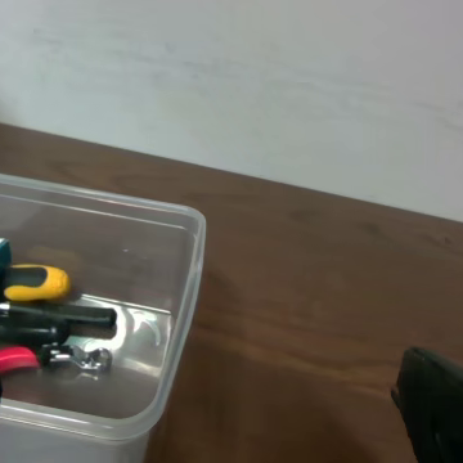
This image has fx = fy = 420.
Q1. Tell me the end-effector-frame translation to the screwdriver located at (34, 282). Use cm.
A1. Left 12.6cm, down 10.1cm, forward 20.5cm.

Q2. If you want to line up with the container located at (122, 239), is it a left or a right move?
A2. Left.

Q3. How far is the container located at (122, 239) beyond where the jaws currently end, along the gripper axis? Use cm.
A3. 22.3cm.

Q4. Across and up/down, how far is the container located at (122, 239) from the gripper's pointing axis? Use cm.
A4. Left 5.8cm, down 7.2cm.

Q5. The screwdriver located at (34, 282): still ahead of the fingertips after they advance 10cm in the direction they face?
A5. Yes.

